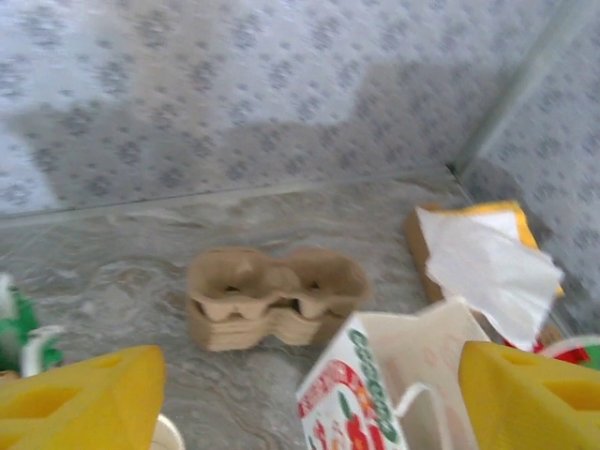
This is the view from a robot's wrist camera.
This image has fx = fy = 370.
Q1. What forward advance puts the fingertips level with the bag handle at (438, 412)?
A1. approximately 19.2 cm

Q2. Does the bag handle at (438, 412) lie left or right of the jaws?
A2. right

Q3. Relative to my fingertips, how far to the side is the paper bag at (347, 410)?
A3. 3.5 cm right

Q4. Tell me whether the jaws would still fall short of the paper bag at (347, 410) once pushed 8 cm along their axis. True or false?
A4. true

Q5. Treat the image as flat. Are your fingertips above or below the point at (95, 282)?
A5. below

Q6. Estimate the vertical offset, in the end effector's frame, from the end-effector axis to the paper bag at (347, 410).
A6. 21.6 cm down

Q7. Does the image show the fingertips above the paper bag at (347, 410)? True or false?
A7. true

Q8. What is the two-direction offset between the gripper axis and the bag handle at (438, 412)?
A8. 13.6 cm right, 26.8 cm down

